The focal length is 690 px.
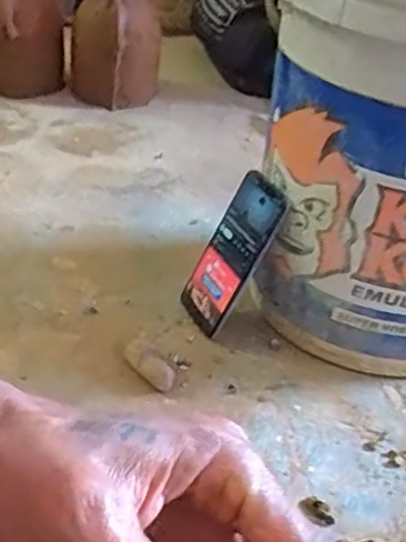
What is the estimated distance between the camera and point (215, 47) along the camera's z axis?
1.281m

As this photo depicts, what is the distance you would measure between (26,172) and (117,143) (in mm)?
165

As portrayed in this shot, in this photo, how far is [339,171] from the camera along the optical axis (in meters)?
0.581

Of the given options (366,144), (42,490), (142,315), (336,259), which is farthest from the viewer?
(142,315)

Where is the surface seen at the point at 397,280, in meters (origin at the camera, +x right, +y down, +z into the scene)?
(0.171, 0.009, 0.609)

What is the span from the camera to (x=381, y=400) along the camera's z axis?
0.647m

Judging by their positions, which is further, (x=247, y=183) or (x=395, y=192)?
(x=247, y=183)

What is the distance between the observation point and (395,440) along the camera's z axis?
1.993 ft

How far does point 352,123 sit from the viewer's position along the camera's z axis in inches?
21.87

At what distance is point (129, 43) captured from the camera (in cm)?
112.3

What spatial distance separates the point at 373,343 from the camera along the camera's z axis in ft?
2.143

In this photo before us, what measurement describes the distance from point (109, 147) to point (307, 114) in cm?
47.1

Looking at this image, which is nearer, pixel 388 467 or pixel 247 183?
pixel 388 467

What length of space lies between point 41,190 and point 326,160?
44.0cm

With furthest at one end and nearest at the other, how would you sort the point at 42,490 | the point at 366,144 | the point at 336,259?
the point at 336,259 > the point at 366,144 > the point at 42,490

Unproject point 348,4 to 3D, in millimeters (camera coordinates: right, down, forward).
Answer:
(105, -192, 509)

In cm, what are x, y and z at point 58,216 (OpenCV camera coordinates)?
(-17.8, -6.7, 83.7)

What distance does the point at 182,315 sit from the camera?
0.710 metres

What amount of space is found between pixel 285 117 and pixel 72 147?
45.6 cm

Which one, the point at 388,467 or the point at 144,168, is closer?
the point at 388,467

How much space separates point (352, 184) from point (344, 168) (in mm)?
16

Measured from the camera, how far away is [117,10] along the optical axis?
1.077m

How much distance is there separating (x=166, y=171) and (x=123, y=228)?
17.7cm
